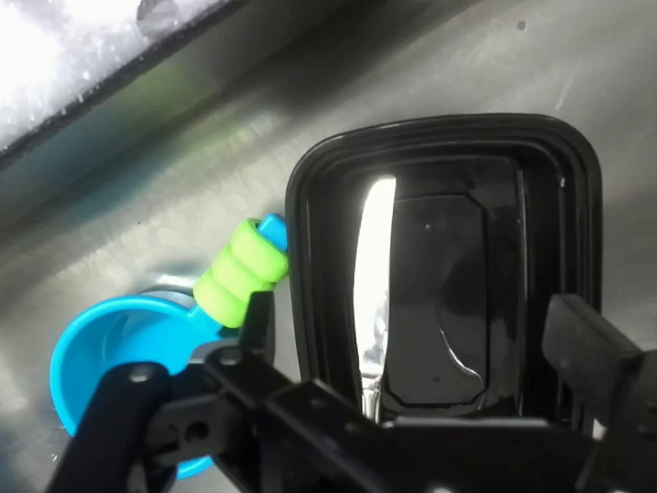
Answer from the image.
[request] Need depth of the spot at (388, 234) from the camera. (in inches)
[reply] The depth is 11.1in.
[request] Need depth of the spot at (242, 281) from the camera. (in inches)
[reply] The depth is 10.4in.
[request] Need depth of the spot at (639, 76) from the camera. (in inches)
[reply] The depth is 10.4in.
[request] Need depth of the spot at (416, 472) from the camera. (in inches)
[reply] The depth is 2.8in.
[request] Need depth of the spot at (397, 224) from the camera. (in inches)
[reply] The depth is 11.3in.
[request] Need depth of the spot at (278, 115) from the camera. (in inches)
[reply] The depth is 11.2in.
